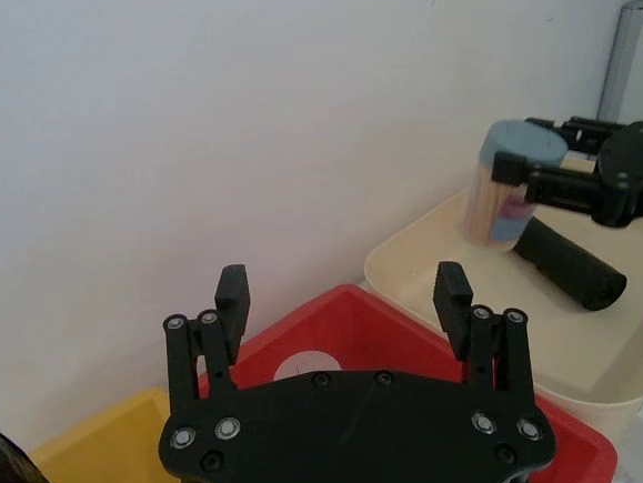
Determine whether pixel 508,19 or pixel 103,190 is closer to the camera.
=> Pixel 103,190 is closer to the camera.
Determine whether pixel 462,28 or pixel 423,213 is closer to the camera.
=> Pixel 462,28 is closer to the camera.
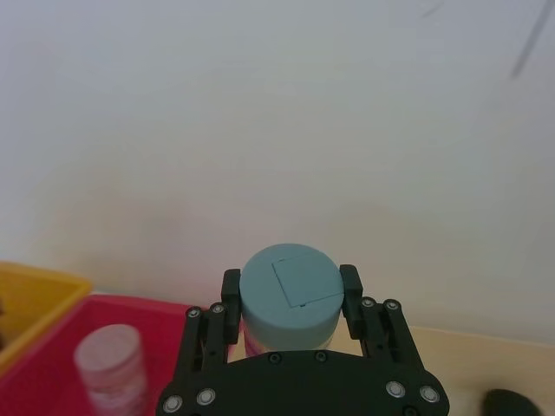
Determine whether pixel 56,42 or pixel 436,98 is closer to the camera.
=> Pixel 436,98 is closer to the camera.
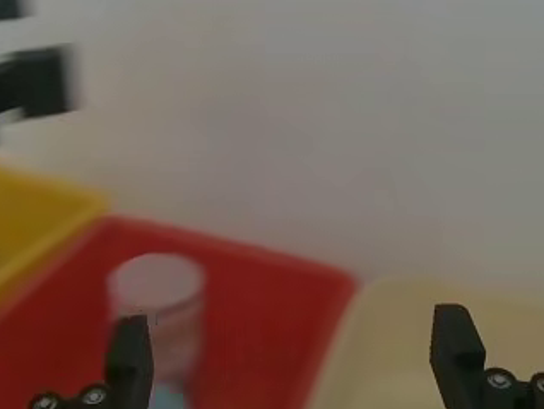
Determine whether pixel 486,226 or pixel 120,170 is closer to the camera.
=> Pixel 486,226 is closer to the camera.
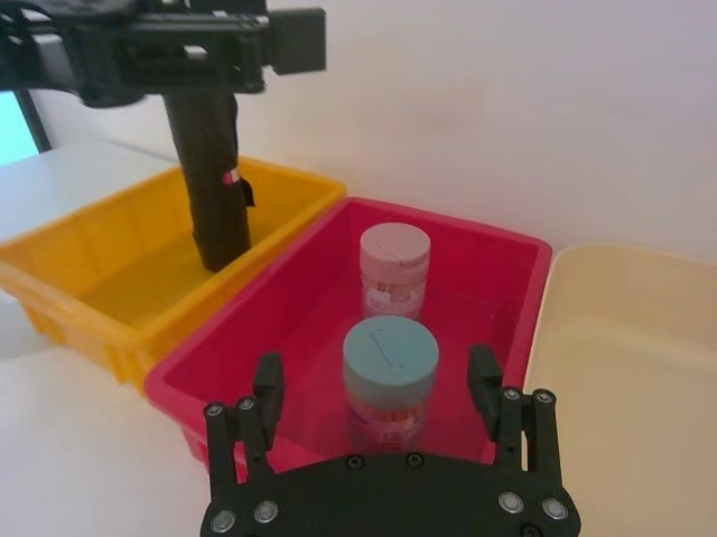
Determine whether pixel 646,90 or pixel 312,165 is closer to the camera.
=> Pixel 646,90 is closer to the camera.
